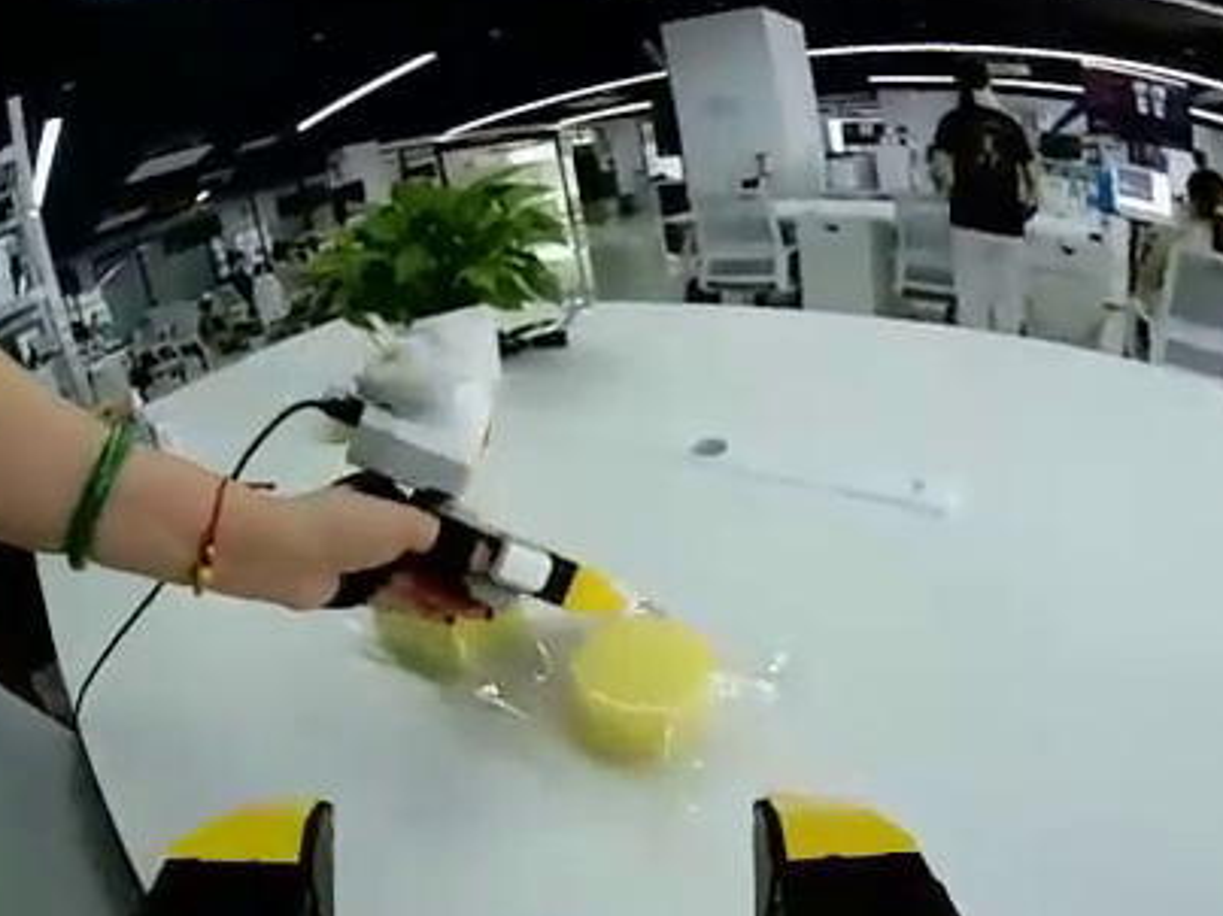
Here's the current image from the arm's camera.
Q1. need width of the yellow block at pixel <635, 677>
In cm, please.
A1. 7.3 centimeters

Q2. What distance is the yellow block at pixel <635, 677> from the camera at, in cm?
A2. Estimated at 32.2 centimeters.

